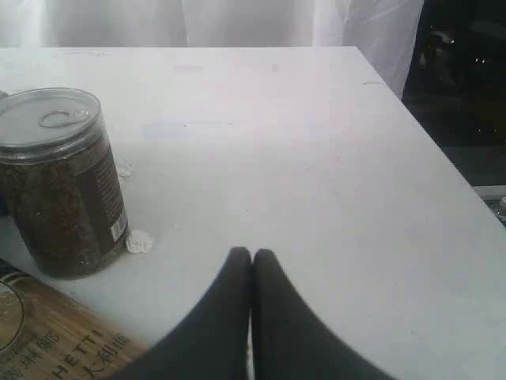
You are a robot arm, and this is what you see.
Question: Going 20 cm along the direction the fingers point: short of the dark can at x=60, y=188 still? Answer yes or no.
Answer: No.

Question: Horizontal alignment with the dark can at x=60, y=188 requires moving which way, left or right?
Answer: Left.

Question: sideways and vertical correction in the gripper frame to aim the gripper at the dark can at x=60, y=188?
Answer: Left by 12.0 cm and down by 2.5 cm.

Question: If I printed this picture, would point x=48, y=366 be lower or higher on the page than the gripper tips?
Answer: Lower.

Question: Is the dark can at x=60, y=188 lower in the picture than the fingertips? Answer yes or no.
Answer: No.

